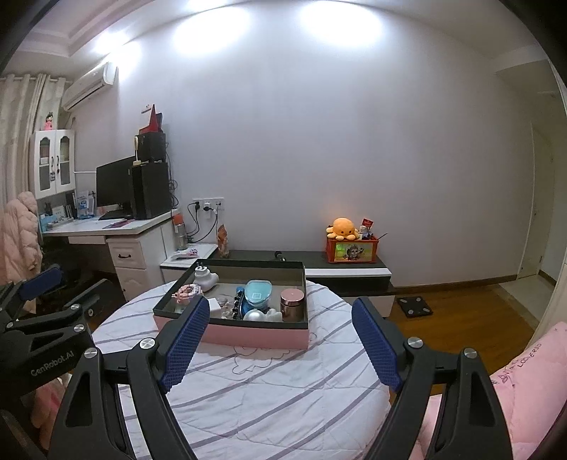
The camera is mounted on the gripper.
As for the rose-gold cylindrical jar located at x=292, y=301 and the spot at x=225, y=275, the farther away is the spot at x=225, y=275.
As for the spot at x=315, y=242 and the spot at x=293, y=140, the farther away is the spot at x=315, y=242.
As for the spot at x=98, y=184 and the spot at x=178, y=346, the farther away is the spot at x=98, y=184.
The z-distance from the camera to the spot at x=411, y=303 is 1.48 metres.
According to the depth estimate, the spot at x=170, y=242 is 1.42 metres from the camera.
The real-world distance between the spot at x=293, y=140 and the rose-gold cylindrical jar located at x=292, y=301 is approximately 1.24 metres.
